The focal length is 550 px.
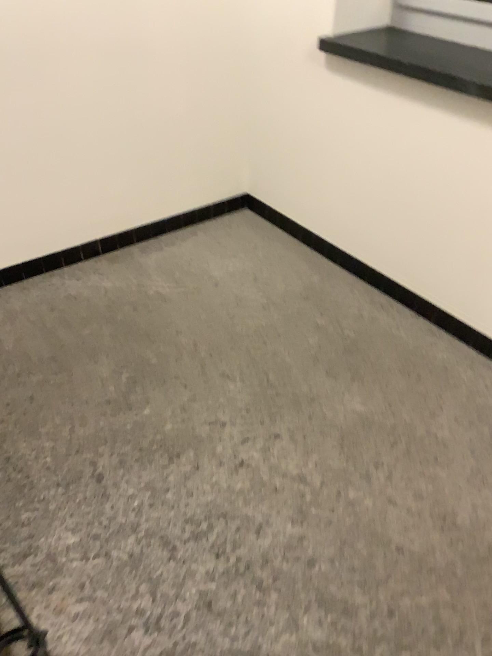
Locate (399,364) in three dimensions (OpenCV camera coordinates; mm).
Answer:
(625, 173, 2207)

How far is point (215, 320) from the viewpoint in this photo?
7.98ft

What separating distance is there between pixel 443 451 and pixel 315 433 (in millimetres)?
437

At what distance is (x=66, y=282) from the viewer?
8.71 feet

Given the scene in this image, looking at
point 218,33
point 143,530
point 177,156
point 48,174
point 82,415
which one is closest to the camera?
point 143,530

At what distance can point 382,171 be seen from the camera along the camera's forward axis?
2324 millimetres

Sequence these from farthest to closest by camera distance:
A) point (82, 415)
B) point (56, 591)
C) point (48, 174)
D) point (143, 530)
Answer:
1. point (48, 174)
2. point (82, 415)
3. point (143, 530)
4. point (56, 591)

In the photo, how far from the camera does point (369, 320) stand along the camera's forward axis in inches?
95.6

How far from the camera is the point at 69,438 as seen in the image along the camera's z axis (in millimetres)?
1906

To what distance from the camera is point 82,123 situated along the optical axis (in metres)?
2.44

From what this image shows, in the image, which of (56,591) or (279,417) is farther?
(279,417)

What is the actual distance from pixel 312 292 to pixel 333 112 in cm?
81

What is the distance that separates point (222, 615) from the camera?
1.45 meters

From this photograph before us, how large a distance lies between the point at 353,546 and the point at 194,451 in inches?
23.6

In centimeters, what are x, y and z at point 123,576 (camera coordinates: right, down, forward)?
(-34, 72, 153)

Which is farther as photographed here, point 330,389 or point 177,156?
point 177,156

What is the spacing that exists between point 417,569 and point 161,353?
123 cm

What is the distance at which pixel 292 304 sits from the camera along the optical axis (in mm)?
2521

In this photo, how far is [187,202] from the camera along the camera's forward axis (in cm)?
304

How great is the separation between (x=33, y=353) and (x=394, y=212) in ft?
5.35

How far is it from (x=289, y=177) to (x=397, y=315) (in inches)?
36.8

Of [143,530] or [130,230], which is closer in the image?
[143,530]

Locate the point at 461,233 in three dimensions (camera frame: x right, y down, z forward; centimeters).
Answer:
(83, -34, 210)
